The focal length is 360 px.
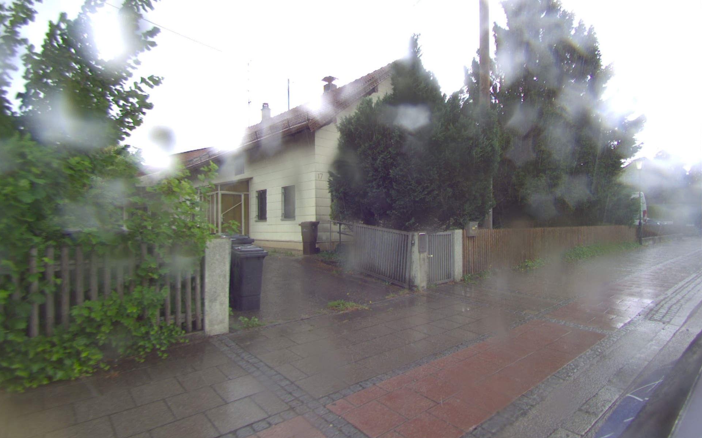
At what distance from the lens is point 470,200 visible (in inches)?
321

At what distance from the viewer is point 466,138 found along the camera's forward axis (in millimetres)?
7583

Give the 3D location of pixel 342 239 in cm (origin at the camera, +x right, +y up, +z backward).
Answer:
(-29, -66, -1200)

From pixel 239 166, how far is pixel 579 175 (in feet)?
46.2

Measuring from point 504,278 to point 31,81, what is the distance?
904cm

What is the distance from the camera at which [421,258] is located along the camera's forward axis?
6869 millimetres

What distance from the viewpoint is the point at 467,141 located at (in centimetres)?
755

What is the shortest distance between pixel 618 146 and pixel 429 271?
31.9 feet

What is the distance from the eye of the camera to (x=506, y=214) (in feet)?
51.2

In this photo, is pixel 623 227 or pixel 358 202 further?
pixel 623 227

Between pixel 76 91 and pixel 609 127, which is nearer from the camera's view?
pixel 76 91

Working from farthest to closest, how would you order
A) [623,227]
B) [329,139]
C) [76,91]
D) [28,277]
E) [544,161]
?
[623,227] → [544,161] → [329,139] → [76,91] → [28,277]

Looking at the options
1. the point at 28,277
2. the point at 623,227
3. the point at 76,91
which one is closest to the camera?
the point at 28,277

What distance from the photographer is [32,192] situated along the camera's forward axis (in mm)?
13943

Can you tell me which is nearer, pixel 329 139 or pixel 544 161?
pixel 329 139

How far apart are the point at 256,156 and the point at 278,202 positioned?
247cm

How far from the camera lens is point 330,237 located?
38.4 feet

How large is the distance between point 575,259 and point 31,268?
42.9 ft

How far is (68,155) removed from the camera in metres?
3.62

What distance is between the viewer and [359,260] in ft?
27.0

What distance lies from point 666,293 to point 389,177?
5.39 meters

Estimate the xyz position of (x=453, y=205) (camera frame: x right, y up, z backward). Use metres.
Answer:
(2.24, 0.28, -8.02)

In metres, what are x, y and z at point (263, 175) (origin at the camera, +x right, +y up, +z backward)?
(-3.35, 1.58, -13.83)
